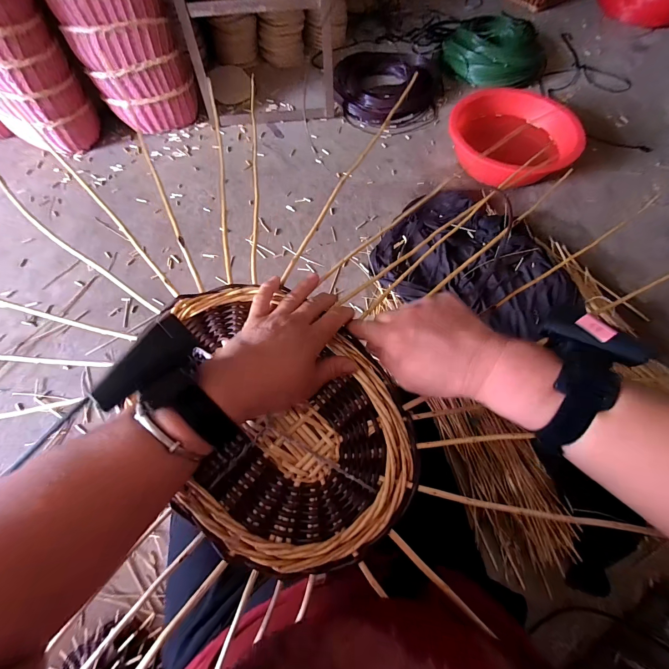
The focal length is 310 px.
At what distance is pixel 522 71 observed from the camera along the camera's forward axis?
169.7cm

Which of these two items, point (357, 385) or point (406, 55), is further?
point (406, 55)

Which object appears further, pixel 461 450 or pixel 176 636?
pixel 461 450

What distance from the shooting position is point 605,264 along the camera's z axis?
1328mm

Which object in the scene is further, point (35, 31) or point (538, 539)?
point (35, 31)

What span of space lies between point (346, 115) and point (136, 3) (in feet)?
2.97

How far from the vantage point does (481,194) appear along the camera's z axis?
1288 mm

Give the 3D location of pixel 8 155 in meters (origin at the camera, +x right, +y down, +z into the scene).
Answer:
(-1.468, -0.806, 1.394)

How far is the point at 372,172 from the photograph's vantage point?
55.16 inches

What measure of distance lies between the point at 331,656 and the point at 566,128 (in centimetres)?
184.6

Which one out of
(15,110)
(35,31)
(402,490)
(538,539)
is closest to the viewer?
(402,490)

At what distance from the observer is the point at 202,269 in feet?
4.01

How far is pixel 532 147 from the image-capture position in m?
1.35

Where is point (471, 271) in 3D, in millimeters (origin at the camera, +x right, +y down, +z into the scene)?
(490, -226, 1110)

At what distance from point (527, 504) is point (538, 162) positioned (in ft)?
4.58

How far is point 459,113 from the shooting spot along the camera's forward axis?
139.9 centimetres

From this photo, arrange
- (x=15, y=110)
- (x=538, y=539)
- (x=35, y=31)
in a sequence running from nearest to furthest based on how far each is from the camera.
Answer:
(x=538, y=539) < (x=35, y=31) < (x=15, y=110)

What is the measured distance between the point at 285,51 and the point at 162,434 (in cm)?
231.8

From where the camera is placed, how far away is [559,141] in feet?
4.39

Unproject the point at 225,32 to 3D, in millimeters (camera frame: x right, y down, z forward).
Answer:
(-571, -1587, 1630)

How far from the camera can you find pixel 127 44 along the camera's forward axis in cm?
119.1

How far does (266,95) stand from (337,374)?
6.014 feet

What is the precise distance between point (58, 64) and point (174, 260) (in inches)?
36.11
